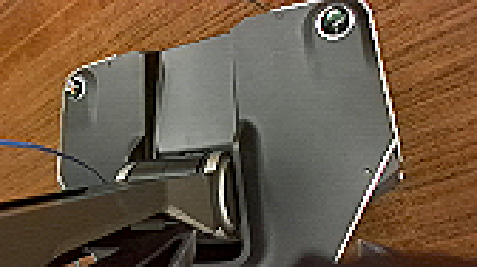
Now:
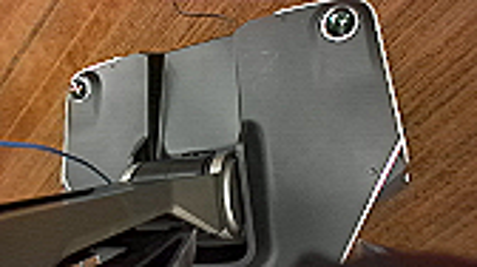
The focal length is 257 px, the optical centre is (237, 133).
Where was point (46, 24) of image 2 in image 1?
out of view
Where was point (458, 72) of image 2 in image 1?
[472, 161]
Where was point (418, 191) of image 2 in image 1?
hidden
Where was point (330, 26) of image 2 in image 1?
moved
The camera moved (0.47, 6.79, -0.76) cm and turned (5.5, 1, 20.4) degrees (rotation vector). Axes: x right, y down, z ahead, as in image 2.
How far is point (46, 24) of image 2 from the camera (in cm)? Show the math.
In image 1: out of view, so can't triangulate
Estimated depth ≈ 96.4 cm
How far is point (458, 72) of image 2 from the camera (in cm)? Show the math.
In image 1: (472, 161)
Lens distortion: small
With the camera's turn undone = (472, 161) rotated by (-5.5, -1, -20.4) degrees = (463, 103)
Parallax in y = 103 - 72 = 31 px
Pixels from centre = 103 - 133 = -30 px
Depth = (focal length × move down - pixels from centre × move ahead) / parallax = (257 × 6.79 - (-30) × (-0.76)) / 31 = (1745.03 - 22.8) / 31 = 1722.23 / 31 = 55.6 cm
